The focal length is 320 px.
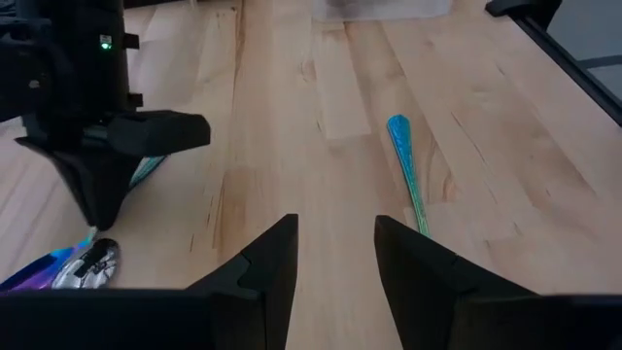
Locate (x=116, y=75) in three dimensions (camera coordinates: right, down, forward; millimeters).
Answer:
(-135, -70, 213)

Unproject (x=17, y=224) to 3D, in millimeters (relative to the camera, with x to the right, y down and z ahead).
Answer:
(-251, 39, 264)

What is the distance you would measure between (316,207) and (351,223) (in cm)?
3.0

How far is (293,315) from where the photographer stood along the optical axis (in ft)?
0.651

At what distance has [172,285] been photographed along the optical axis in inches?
8.60

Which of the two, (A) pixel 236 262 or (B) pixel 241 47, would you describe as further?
(B) pixel 241 47

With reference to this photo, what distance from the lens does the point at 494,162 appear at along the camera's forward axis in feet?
0.829

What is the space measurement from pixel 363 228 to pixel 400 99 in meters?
0.148

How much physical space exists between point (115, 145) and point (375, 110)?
0.715 feet

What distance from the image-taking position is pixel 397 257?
8.5 centimetres

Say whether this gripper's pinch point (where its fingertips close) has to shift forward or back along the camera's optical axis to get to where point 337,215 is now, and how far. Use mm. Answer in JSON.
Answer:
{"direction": "forward", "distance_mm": 129}

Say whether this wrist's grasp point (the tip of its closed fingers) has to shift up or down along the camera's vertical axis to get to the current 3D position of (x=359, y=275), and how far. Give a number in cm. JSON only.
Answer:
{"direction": "down", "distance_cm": 4.6}

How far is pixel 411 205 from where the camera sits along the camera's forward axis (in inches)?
9.33

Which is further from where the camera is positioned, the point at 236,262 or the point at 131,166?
the point at 131,166

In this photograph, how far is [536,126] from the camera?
10.65 inches

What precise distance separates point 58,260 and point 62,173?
0.067 m

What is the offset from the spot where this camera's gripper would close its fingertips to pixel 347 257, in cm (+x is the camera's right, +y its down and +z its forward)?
(1.4, 3.6, 10.8)

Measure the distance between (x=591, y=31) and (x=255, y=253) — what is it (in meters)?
2.382

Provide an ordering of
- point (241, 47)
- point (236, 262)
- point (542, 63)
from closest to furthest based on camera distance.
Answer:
point (236, 262)
point (542, 63)
point (241, 47)

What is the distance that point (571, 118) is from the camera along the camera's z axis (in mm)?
273

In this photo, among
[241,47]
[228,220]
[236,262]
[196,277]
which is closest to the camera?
[236,262]

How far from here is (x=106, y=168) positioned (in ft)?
0.744

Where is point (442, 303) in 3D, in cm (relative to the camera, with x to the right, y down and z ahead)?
(2.6, 2.6, 6.4)

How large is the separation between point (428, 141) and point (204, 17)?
38.1cm

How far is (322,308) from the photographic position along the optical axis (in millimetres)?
199

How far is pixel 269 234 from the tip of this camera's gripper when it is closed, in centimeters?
3.2

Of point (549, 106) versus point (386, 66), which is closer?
point (549, 106)
